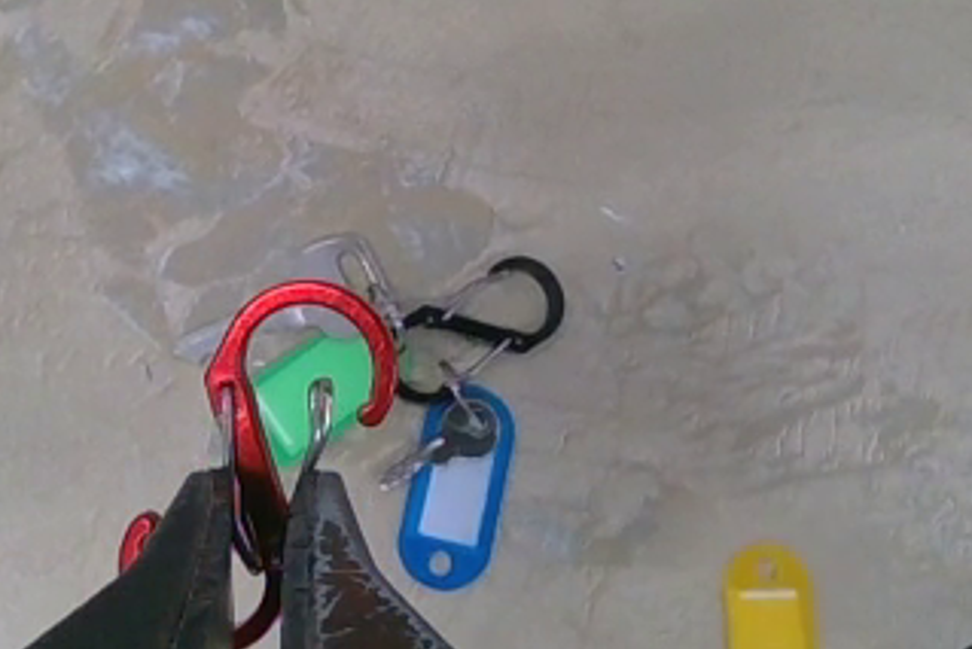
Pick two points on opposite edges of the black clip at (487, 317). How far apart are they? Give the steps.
Actual span ≈ 1.9 cm
Endpoints: (469, 285), (507, 351)
Span in the image = √((507 - 469)² + (351 - 285)²) = 76 px
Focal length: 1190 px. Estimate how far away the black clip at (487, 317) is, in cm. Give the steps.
Depth = focal length × actual span / span in the image = 1190 × 1.9 / 76 = 29.8 cm
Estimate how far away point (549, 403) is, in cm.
29.3
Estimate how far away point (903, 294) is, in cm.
31.4
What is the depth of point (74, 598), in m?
0.268
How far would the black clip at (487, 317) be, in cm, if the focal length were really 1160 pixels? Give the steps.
Depth = focal length × actual span / span in the image = 1160 × 1.9 / 76 = 29.0 cm
